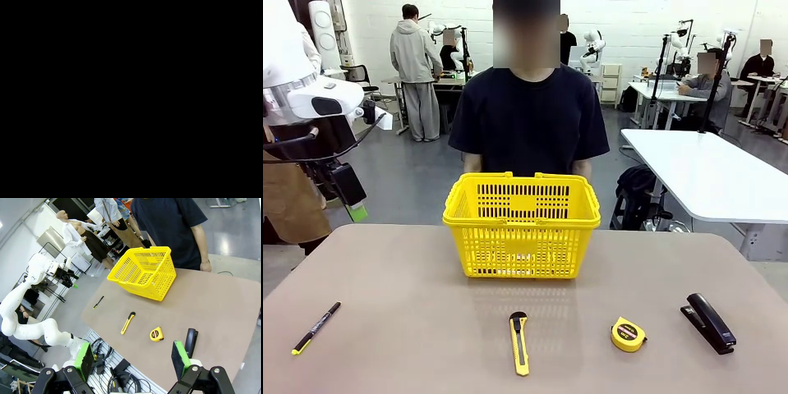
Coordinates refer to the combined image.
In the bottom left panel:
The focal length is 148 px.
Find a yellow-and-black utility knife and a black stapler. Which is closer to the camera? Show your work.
Yellow-and-black utility knife: at (127, 323), depth ≈ 83.2 cm
Black stapler: at (190, 340), depth ≈ 52.3 cm
Depths: 52.3 < 83.2
Answer: black stapler
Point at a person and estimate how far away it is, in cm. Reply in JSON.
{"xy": [175, 222], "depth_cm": 74.0}
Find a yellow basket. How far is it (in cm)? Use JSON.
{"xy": [143, 271], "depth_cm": 100.3}
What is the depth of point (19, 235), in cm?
311.4
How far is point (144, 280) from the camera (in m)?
0.957
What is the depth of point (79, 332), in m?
2.722
